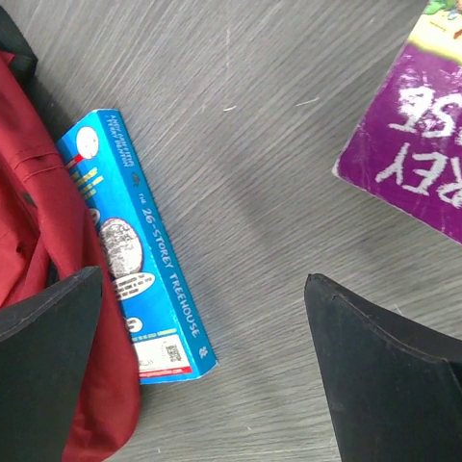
A person stands opposite the camera, facing it. Is 'reach right from the purple book @ (x=439, y=144)' the right advice for getting the blue book @ (x=136, y=261)?
yes
Which object has less sideways clearance from the picture's right border, the purple book @ (x=439, y=144) or the blue book @ (x=136, y=261)?
the purple book
Moving the blue book @ (x=136, y=261) and the purple book @ (x=439, y=144) only sideways so that one eclipses the other as seen from the camera, which gets eclipsed, the blue book @ (x=136, y=261) or the purple book @ (x=439, y=144)?
the blue book
